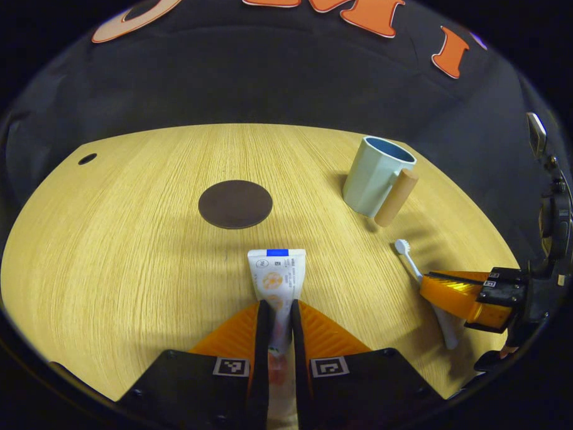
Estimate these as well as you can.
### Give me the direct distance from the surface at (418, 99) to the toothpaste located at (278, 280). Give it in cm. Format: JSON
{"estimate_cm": 63.6}

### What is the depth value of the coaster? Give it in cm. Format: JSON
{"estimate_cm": 24.4}

